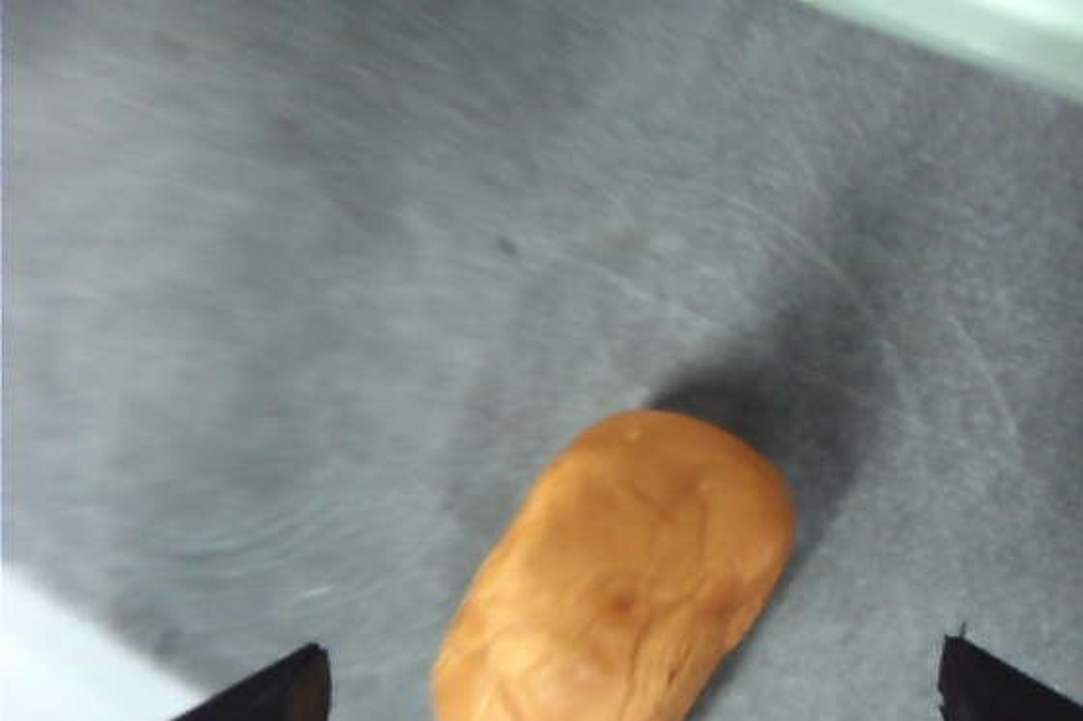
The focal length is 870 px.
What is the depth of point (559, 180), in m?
0.197
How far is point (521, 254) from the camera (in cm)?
20.1
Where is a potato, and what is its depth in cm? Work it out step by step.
Pixel: (615, 615)
Opposite edges: (495, 547), (705, 686)
Size in the image = √((705 − 495)² + (686 − 547)²) = 252 px
Actual size ≈ 4.7 cm
Distance = focal length × actual size / size in the image = 870 × 4.7 / 252 = 16.2 cm
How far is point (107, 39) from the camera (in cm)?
22.7
